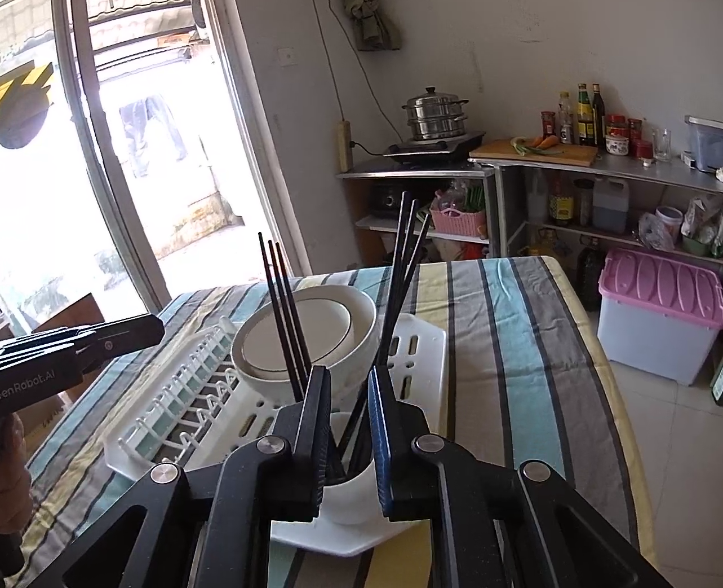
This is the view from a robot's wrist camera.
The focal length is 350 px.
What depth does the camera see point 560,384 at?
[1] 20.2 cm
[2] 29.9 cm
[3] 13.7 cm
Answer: 2
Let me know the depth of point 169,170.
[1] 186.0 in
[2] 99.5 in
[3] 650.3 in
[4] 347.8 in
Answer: 2
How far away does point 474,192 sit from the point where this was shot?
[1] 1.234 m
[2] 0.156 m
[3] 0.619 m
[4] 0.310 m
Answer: 1
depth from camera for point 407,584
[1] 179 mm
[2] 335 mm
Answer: 1
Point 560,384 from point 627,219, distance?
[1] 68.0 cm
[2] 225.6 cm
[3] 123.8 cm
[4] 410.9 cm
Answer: 3
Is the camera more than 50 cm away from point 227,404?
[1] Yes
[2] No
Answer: 2
